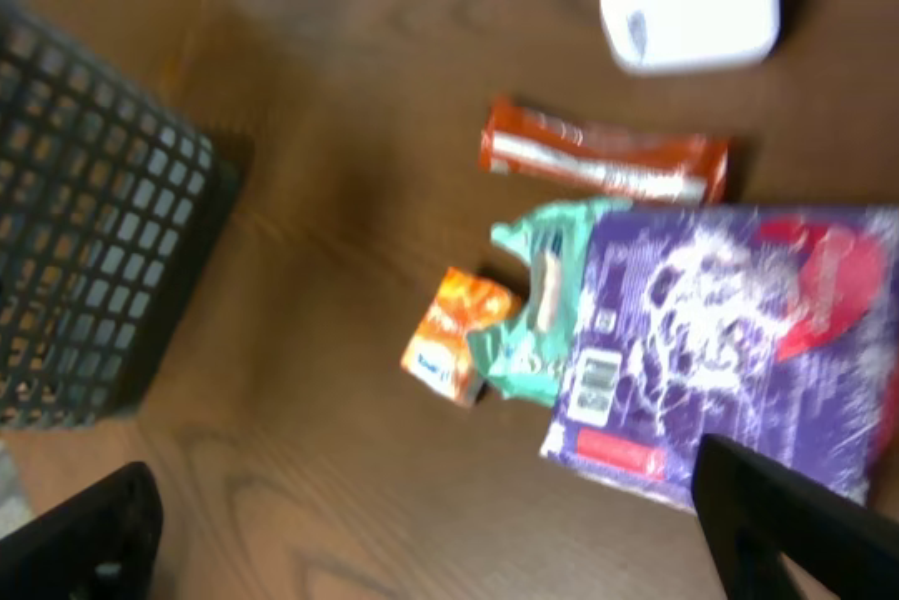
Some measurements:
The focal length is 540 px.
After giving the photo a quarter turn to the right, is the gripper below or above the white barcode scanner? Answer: Above.
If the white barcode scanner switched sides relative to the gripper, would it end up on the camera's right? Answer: No.
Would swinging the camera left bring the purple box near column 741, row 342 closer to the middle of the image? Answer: No.
